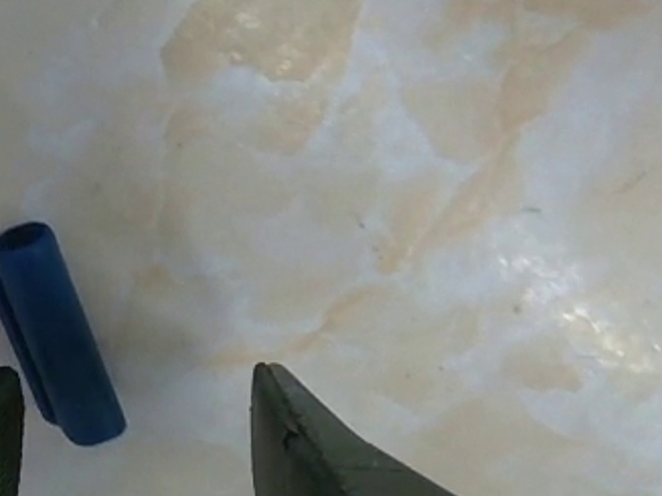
Please tell me the depth of the point at column 223, row 167 as seen from the camera. roughly 14.9 cm
How much farther from the camera is the point at column 223, row 432 than the point at column 19, row 248? roughly 3.8 cm
i need the depth for the point at column 185, row 11 roughly 13.6 cm
